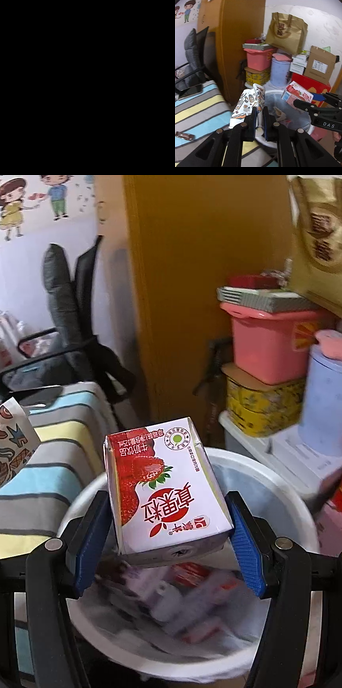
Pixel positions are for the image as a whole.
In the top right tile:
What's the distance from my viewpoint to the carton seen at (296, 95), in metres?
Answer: 0.161 metres
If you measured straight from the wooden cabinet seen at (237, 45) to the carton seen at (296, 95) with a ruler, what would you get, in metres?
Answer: 0.638 metres
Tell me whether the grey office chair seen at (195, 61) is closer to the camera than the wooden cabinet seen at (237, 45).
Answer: Yes
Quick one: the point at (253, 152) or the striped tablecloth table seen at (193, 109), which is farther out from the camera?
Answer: The striped tablecloth table seen at (193, 109)
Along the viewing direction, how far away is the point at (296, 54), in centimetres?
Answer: 52.6 centimetres
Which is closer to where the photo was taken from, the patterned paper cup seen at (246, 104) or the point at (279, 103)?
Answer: The patterned paper cup seen at (246, 104)
